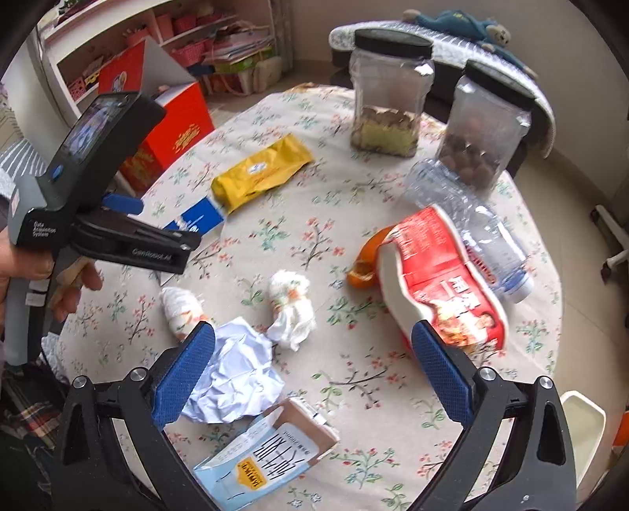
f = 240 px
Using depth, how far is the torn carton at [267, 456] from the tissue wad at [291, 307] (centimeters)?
They're about 12.0 cm apart.
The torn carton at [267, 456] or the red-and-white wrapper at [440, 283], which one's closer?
Going with the torn carton.
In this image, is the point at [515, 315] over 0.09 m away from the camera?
yes
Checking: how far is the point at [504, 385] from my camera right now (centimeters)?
Somewhere near 5.5 cm.
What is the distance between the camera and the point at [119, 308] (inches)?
8.6 in, roughly.
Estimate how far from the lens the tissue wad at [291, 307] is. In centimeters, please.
About 17.8 cm from the camera.
